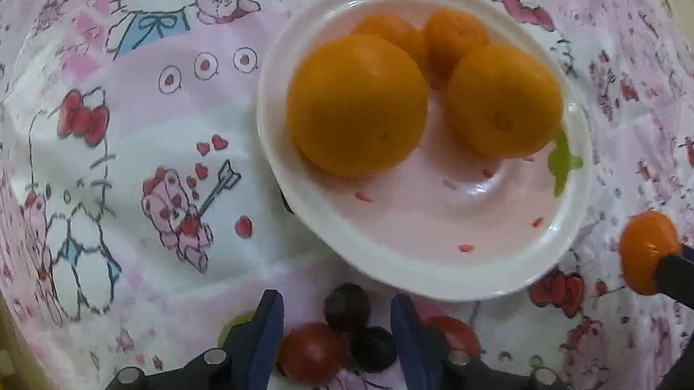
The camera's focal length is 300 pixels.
In reality, the small dark round fruit seen at column 346, row 308 is 2 cm wide.
Measured from the camera, the pale pink plate is 15 cm away.
Between the small dark round fruit seen at column 346, row 308 and the biggest orange seen at column 357, row 98, the one more in the foreground is the biggest orange.
